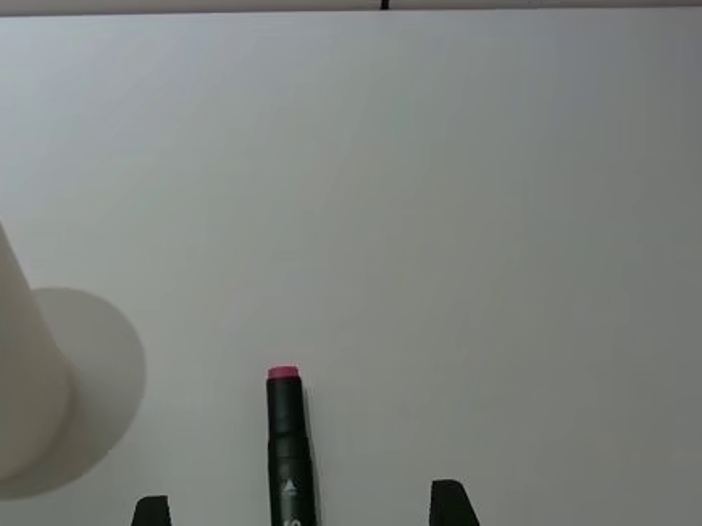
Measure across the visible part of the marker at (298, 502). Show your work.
True size ≈ 1.4 cm
Opposite edges: (271, 504), (313, 501)
Size in the image = √((313 − 271)² + (504 − 501)²) = 42 px
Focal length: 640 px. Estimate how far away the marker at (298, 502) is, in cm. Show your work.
Distance = focal length × true size / size in the image = 640 × 1.4 / 42 = 21.3 cm
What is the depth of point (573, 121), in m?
0.319
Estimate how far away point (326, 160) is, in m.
0.314
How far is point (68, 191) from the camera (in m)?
0.312
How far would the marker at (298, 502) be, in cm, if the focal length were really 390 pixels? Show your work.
Distance = focal length × true size / size in the image = 390 × 1.4 / 42 = 13.0 cm
